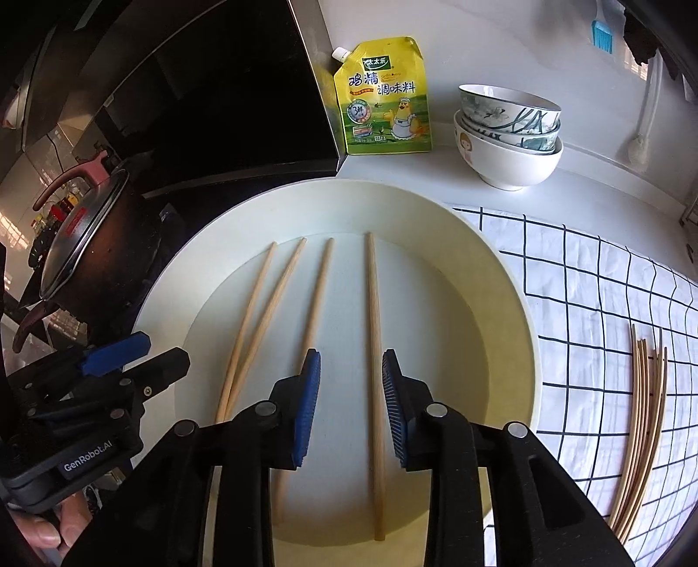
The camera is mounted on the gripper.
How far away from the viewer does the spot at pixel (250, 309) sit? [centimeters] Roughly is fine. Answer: 22 centimeters
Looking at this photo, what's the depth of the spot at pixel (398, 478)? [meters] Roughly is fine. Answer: 0.14 meters
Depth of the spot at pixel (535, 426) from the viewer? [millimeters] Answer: 91 millimeters
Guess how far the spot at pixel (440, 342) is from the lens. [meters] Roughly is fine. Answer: 0.18 meters
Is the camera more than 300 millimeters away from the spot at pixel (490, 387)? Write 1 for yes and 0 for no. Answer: 0
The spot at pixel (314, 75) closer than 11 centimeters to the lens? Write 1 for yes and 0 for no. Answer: 0
